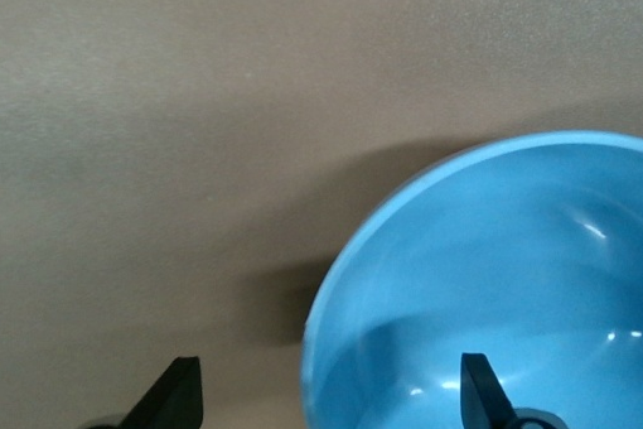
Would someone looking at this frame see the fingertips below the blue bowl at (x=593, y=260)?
yes
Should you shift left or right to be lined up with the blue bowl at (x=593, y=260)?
right
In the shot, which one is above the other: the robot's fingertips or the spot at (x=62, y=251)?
the spot at (x=62, y=251)
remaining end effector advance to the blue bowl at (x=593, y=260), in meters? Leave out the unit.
0.006
